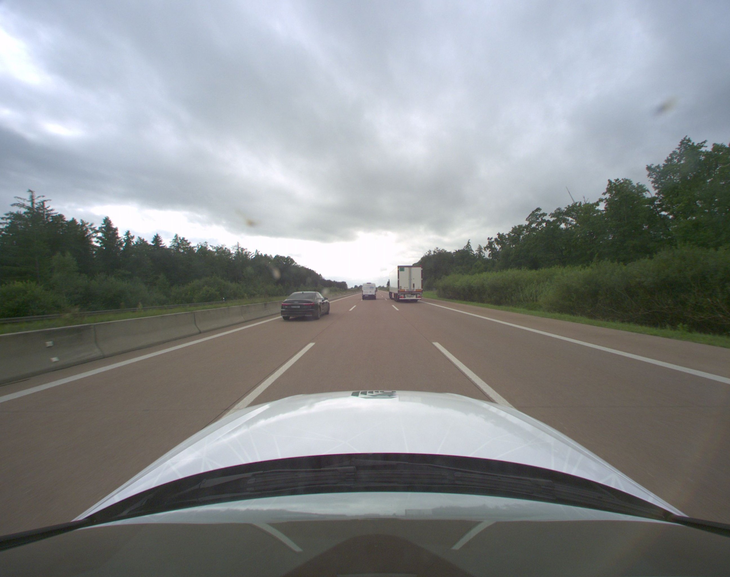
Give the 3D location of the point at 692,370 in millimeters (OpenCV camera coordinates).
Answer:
(5916, 1515, 5020)

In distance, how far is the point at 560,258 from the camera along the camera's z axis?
50.1 metres

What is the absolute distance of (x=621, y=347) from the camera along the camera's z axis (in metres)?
6.75

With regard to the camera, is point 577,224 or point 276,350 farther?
point 577,224

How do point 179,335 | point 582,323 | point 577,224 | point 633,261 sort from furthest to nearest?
1. point 577,224
2. point 633,261
3. point 582,323
4. point 179,335

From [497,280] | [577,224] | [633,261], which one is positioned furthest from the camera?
[577,224]

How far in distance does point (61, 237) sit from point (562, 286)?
106079 millimetres

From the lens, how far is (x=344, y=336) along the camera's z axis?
891cm

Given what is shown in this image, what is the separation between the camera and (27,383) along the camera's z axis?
15.4ft

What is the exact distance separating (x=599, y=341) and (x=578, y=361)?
283 cm

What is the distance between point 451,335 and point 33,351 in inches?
381

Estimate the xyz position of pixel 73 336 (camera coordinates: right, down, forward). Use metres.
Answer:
(-6.45, 1.06, 5.94)

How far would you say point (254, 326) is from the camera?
11.8 m

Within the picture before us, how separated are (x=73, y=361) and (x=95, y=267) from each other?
103409 mm

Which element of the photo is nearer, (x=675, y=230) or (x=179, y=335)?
(x=179, y=335)

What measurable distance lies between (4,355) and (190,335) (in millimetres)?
4579

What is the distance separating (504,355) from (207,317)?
411 inches

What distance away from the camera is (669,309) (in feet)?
38.3

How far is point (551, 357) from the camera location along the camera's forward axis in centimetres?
582

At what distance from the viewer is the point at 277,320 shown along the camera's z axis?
1082 centimetres

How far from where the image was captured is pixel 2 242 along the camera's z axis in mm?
67525

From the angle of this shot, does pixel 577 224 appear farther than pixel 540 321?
Yes

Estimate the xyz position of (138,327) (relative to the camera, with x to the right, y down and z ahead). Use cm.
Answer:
(-643, 111, 758)
